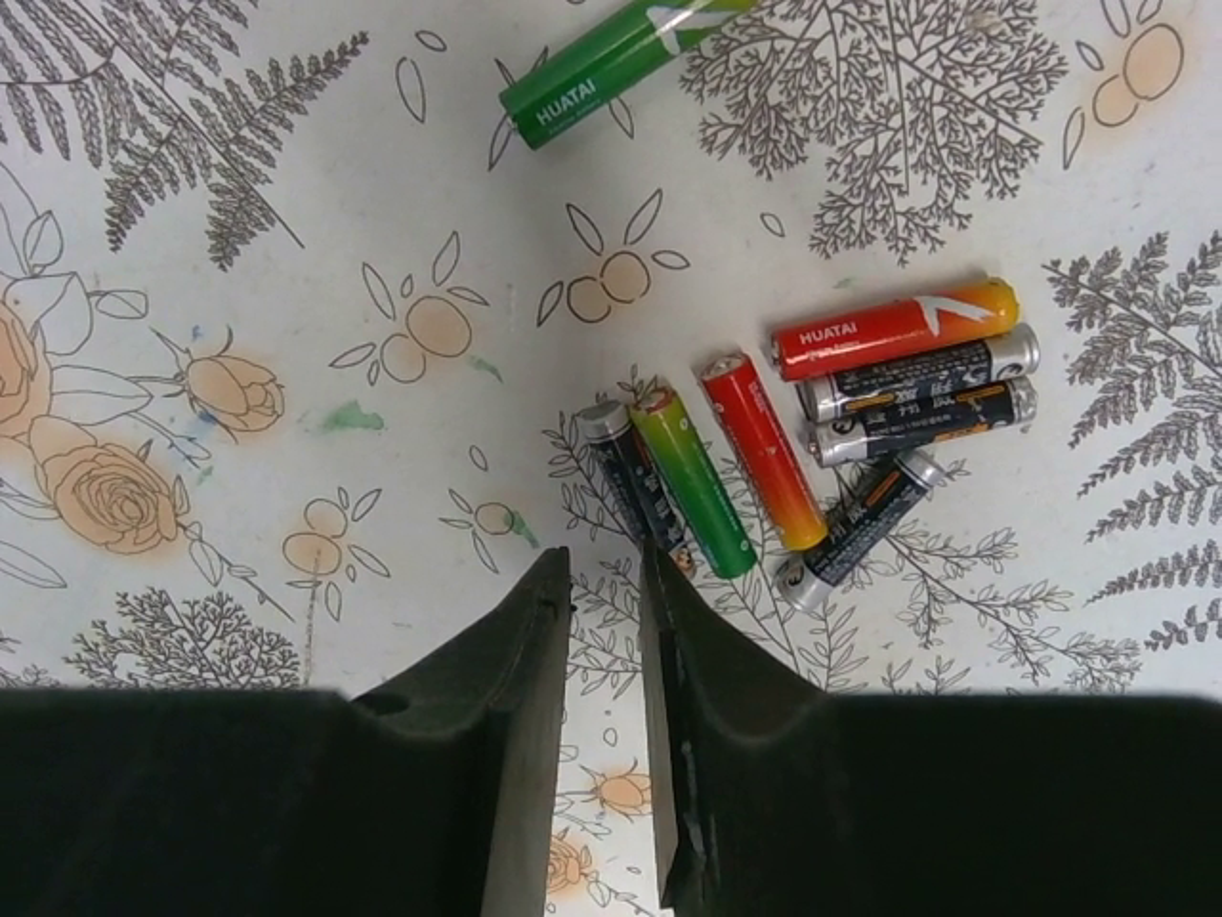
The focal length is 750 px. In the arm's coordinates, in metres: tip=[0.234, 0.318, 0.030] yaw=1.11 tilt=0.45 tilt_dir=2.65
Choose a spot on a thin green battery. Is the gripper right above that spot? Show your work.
Thin green battery: pixel (669, 430)
Where the gripper would land: (604, 525)
Gap right in the image: about 0.013 m
Gap up in the image: about 0.026 m
Image right, in the arm's axes = (cos(yaw), sin(yaw)) = (cos(1.11), sin(1.11)) = (0.445, 0.896)
Image up, in the arm's axes = (-sin(yaw), cos(yaw)) = (-0.896, 0.445)
Move = gap right * image right + gap up * image up = 0.013 * (0.445, 0.896) + 0.026 * (-0.896, 0.445) = (-0.018, 0.023) m
New position = tip + move = (0.234, 0.318) + (-0.018, 0.023) = (0.216, 0.341) m
Length of the move = sqrt((-0.018)^2 + 0.023^2) = 0.029 m
Lined up (within 0.02 m)? 0.029 >= 0.02, so no
